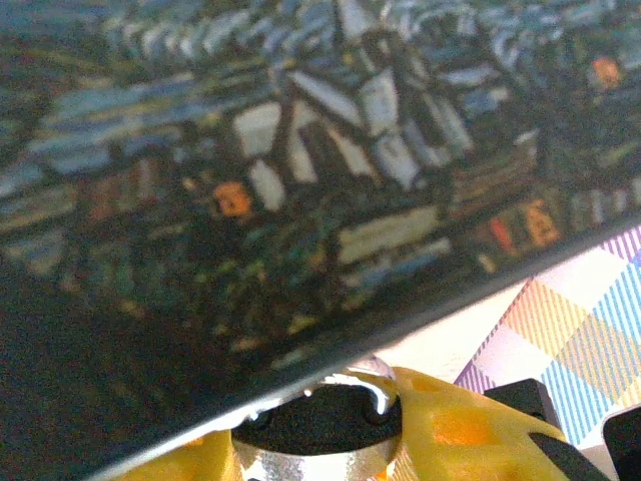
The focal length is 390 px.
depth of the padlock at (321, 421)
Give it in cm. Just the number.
7.6
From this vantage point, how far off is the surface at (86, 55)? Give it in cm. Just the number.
6.1
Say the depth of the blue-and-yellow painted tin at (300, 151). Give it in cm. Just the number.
6.1
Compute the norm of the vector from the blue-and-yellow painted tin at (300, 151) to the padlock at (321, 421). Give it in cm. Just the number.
5.1
